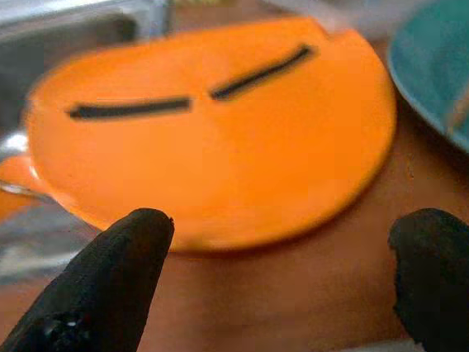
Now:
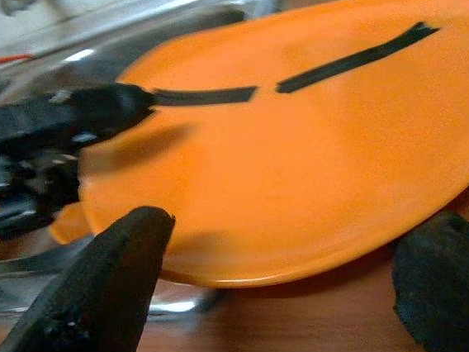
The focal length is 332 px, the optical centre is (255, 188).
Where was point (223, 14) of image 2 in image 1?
[115, 20]
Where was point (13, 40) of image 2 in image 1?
out of view
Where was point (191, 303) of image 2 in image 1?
hidden
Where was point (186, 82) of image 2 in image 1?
[92, 81]
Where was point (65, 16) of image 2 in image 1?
out of view
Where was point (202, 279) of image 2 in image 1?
hidden
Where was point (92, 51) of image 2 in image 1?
out of view
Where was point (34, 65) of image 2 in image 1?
out of view
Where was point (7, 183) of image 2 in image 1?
out of view
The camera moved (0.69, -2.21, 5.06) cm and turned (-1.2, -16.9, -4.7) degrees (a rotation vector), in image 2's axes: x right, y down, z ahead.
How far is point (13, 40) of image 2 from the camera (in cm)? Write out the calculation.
Match in image 1: out of view, so can't triangulate
Depth by eye ≈ 59.8 cm
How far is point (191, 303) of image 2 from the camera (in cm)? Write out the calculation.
Match in image 1: hidden, so can't triangulate
Depth by eye ≈ 11.9 cm
